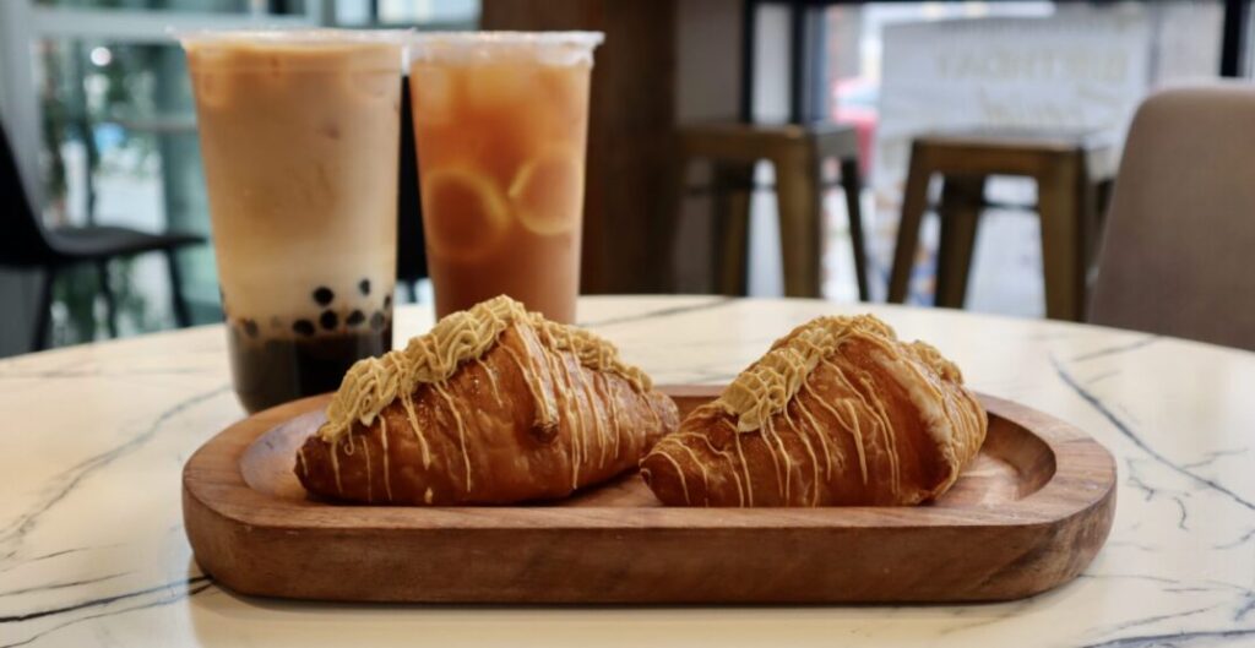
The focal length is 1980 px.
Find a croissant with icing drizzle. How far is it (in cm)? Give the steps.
Location: (483, 417)
Opposite edges: (303, 446), (668, 397)
Apparent size = √((668 − 303)² + (446 − 397)²) = 368 px
True size ≈ 13.2 cm
Distance from the camera = focal length × true size / apparent size = 1980 × 13.2 / 368 = 71.0 cm
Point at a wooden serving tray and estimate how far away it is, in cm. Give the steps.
Location: (655, 544)
Opposite edges: (190, 532), (1106, 532)
Apparent size = 1106 − 190 = 916 px
True size ≈ 30.3 cm
Distance from the camera = focal length × true size / apparent size = 1980 × 30.3 / 916 = 65.5 cm
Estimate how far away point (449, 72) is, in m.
0.924
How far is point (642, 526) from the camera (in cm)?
64.5
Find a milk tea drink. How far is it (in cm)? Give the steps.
Location: (302, 200)
Opposite edges: (294, 34), (305, 395)
Apparent size = √((305 − 294)² + (395 − 34)²) = 361 px
True size ≈ 15.9 cm
Distance from the camera = focal length × true size / apparent size = 1980 × 15.9 / 361 = 87.2 cm
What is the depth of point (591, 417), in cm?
72.0
